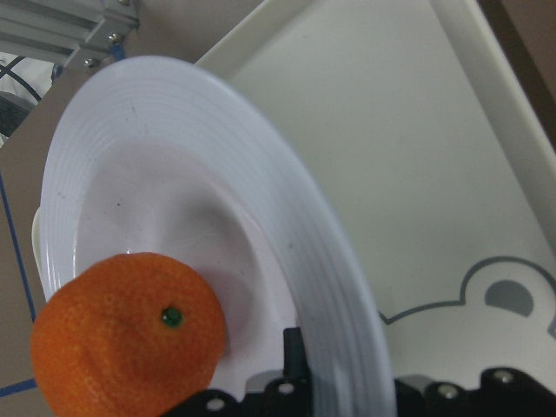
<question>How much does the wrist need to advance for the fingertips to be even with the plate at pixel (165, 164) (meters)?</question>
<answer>0.014 m.</answer>
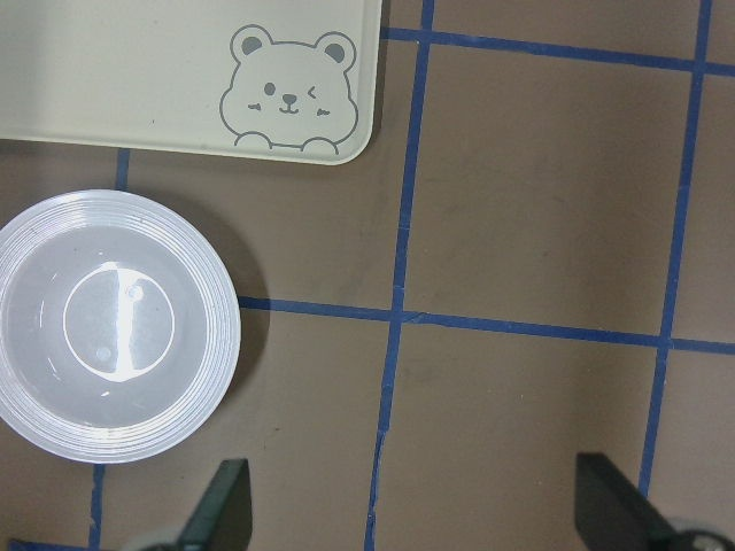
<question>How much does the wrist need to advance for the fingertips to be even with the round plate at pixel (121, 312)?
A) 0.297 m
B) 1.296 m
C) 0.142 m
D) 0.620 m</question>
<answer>A) 0.297 m</answer>
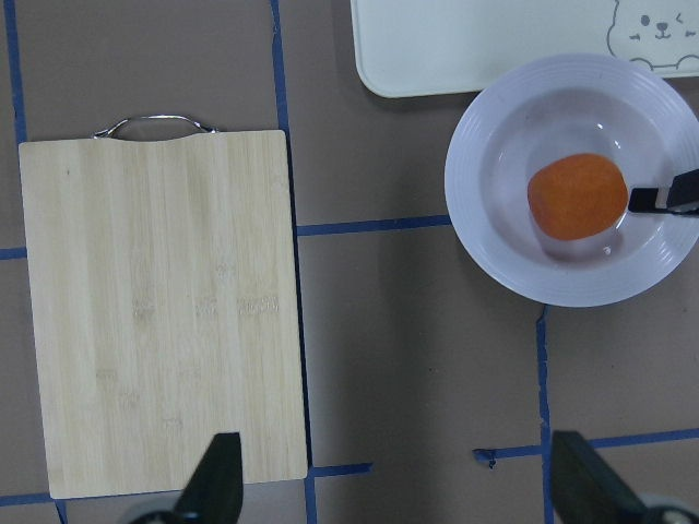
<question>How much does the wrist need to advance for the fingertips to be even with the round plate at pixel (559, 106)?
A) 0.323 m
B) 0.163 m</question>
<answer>A) 0.323 m</answer>
